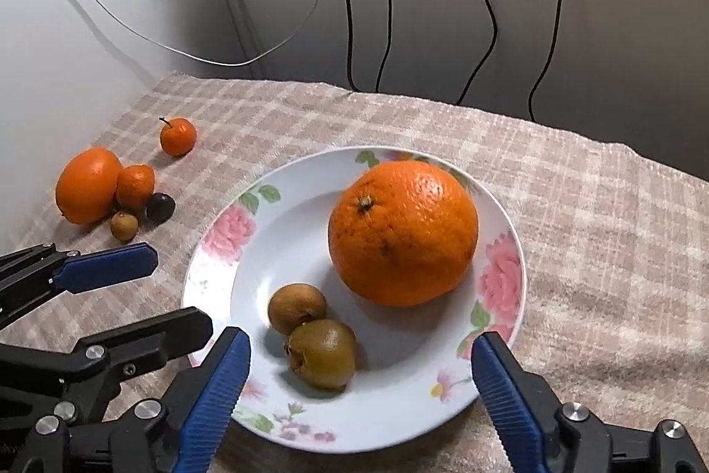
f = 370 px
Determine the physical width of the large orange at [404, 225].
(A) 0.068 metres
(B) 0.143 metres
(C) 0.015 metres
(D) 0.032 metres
A
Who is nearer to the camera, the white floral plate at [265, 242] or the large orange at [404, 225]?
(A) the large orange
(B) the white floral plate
A
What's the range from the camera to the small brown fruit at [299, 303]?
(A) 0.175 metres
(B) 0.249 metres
A
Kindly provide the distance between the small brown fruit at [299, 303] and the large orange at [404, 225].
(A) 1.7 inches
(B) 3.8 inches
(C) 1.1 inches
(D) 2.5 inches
D
